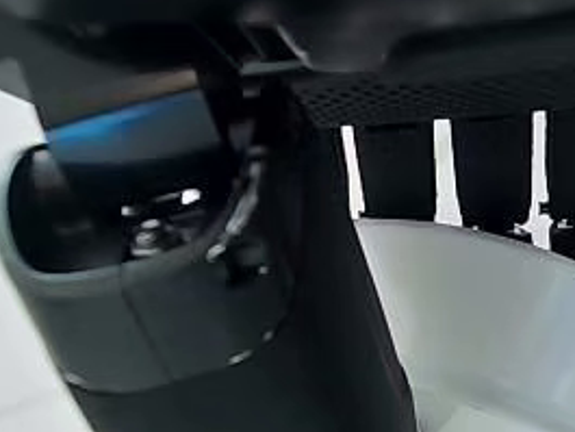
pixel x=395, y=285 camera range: 14 cm
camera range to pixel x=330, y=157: 7 cm
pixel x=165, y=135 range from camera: 6 cm
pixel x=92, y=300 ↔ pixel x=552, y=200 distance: 13 cm
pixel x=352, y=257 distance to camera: 7 cm
